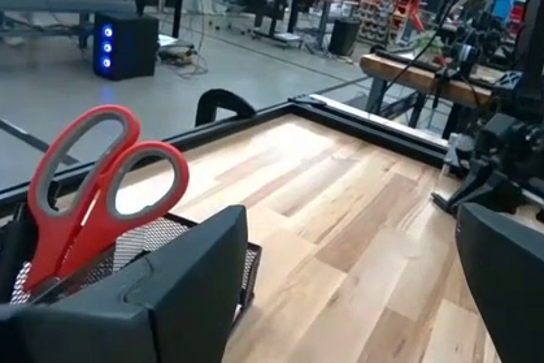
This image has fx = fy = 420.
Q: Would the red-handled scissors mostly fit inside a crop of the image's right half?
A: No.
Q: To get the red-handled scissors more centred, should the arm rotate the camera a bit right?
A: No.
